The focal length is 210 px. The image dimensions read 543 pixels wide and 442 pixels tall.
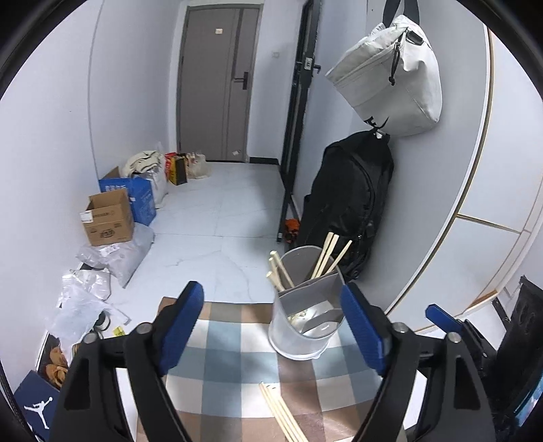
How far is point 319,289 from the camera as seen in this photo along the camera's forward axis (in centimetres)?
30.6

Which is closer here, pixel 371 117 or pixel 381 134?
pixel 371 117

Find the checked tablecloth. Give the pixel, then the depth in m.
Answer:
[230,360], 0.307 m

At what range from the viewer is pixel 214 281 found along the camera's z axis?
3.155 feet

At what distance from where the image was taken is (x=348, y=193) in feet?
1.453

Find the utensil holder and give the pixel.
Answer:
[301, 319]

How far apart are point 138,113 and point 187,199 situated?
872mm

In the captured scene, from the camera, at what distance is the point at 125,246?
2.868ft

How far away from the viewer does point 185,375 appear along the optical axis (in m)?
0.267

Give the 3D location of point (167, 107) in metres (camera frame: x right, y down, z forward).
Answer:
(-1.128, -1.357, 1.777)

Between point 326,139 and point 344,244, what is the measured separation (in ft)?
2.117

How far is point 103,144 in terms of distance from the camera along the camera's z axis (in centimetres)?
89.0

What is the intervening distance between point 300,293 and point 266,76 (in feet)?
7.601

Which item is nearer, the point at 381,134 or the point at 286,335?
the point at 286,335

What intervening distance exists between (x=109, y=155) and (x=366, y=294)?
1547 millimetres

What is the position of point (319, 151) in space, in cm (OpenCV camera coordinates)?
(25.7, -42.5, 102.9)

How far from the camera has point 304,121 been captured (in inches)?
49.83

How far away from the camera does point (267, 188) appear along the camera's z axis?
1.848m
